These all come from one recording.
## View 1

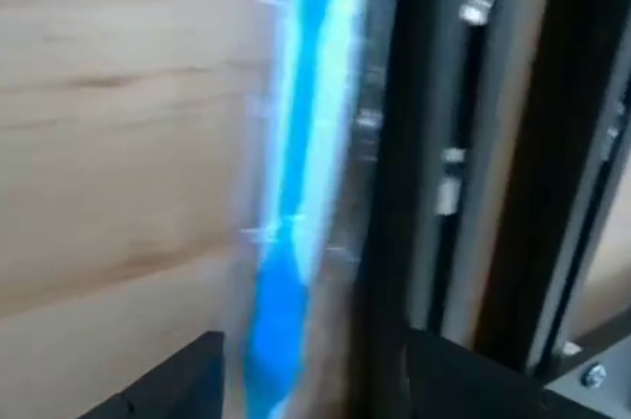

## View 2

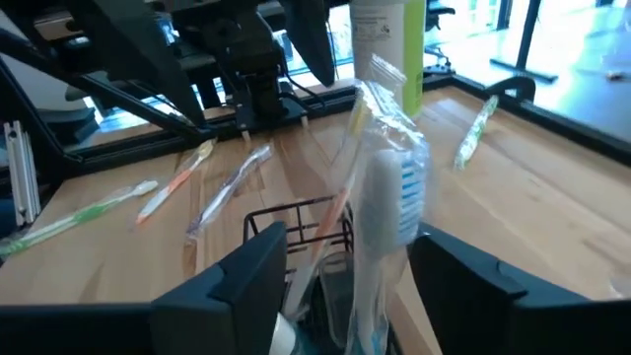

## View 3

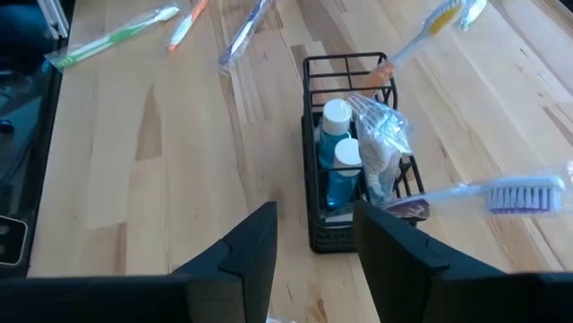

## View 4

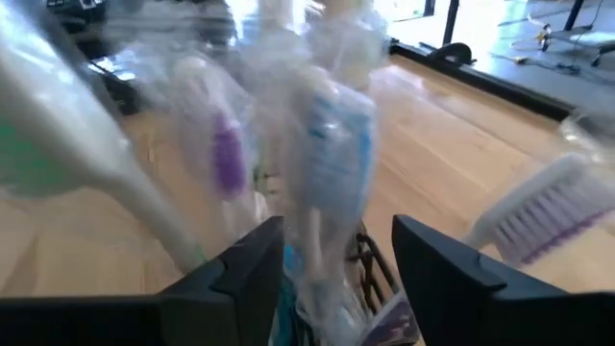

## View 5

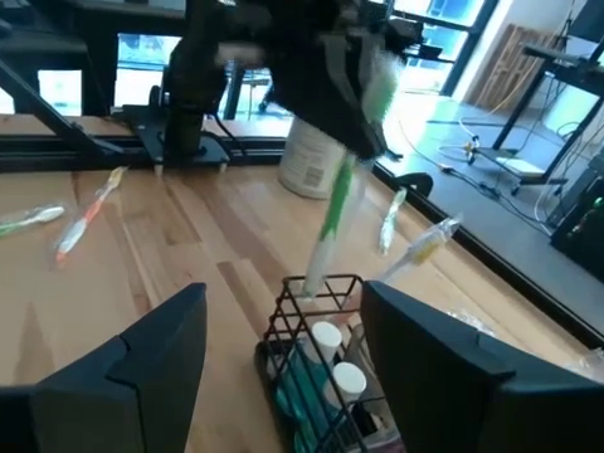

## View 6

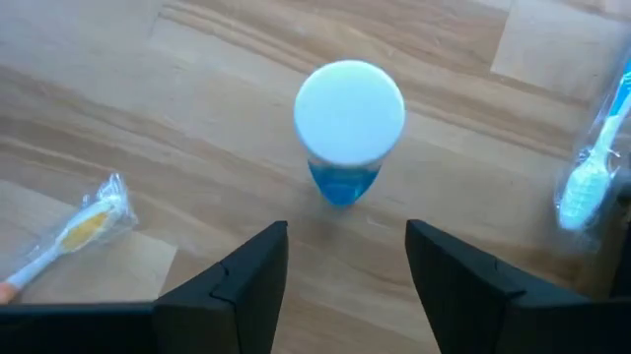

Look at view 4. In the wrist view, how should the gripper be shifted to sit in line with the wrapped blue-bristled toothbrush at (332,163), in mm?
3 left, 13 up

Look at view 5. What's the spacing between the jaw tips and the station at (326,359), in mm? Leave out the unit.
188

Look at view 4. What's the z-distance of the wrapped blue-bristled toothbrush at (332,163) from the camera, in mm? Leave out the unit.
131

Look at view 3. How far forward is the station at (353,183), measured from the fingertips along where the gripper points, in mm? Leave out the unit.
125

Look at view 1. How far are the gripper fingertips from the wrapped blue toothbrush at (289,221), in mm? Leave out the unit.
33

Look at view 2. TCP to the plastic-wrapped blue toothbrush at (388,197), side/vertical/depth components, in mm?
9 right, 16 up, 9 back

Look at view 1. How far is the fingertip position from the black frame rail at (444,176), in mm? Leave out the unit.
45

